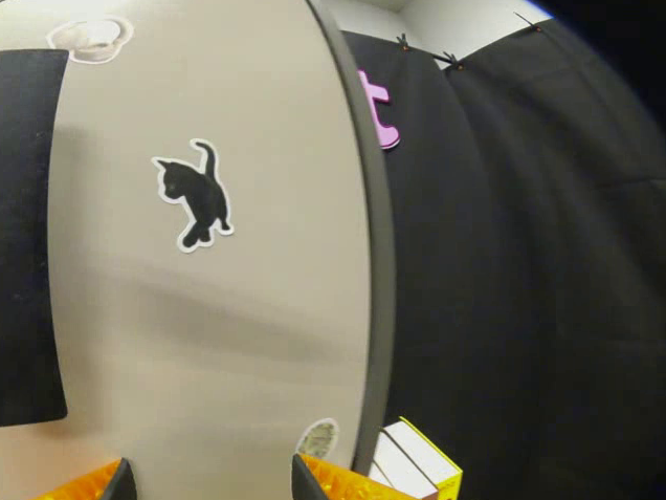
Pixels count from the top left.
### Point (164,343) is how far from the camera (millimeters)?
The depth is 119 mm.

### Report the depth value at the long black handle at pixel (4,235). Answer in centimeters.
Around 7.1 cm.

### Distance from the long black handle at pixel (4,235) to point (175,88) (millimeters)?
It's about 112 mm.

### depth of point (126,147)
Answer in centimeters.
I'd say 11.5 cm.

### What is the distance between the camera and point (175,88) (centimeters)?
The depth is 13.5 cm.

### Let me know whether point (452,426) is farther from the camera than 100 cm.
No.

